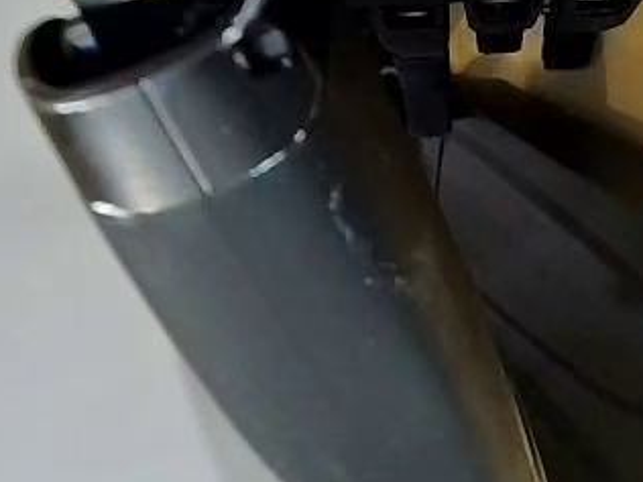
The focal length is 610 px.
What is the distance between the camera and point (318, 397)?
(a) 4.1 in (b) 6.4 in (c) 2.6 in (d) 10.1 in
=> c
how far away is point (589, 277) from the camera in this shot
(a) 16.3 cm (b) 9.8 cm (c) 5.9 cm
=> a
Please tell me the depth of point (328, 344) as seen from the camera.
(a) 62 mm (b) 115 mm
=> a
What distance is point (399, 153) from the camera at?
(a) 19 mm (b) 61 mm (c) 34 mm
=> b
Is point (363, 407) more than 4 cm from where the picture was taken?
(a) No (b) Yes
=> b
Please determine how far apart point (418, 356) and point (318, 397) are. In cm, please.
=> 1.1 cm
